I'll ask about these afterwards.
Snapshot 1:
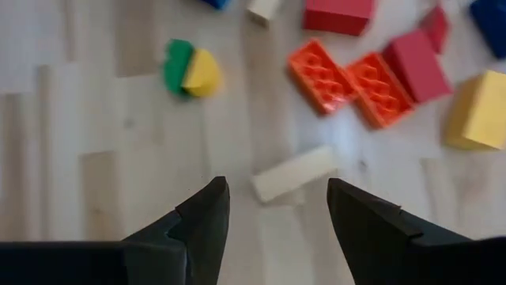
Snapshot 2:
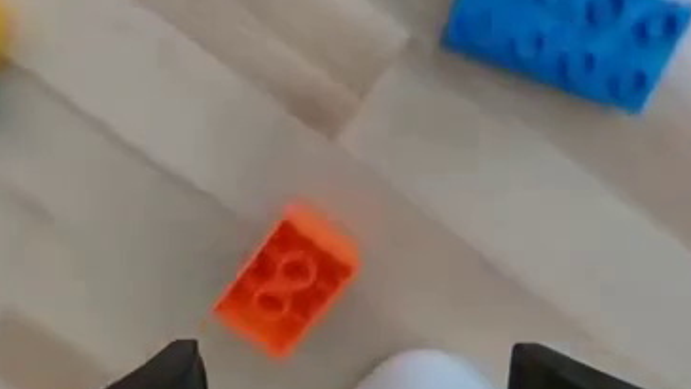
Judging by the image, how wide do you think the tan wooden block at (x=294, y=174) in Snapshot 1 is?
2.7 cm
